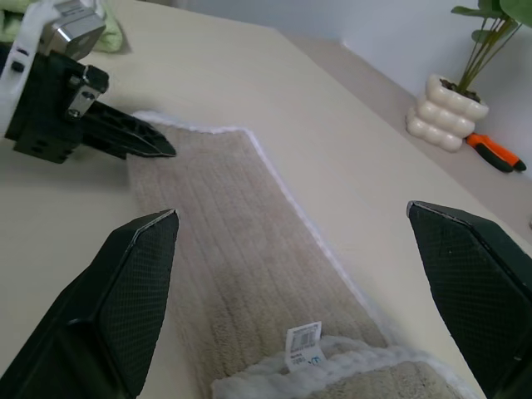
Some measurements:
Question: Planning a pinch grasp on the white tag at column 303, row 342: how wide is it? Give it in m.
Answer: That'd be about 0.019m.

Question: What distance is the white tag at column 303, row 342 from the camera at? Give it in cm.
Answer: Looks like 17.7cm.

